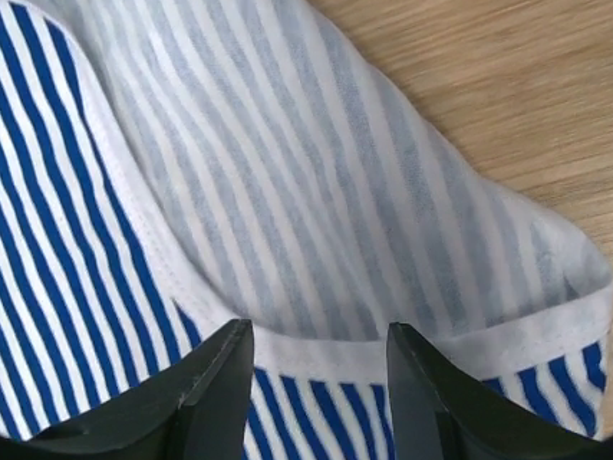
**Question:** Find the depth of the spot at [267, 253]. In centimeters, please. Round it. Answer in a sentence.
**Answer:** From the viewpoint of this photo, the spot at [267, 253] is 17cm away.

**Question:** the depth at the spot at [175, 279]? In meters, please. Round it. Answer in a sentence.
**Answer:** The z-distance from the camera to the spot at [175, 279] is 0.18m.

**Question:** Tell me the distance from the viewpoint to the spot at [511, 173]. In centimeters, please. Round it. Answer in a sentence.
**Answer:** The spot at [511, 173] appears at a camera distance of 15cm.

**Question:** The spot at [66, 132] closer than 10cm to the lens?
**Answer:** No.

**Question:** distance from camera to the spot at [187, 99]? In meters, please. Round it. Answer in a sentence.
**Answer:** From the viewpoint of this photo, the spot at [187, 99] is 0.18m away.

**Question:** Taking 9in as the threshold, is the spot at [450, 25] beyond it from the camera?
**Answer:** No.

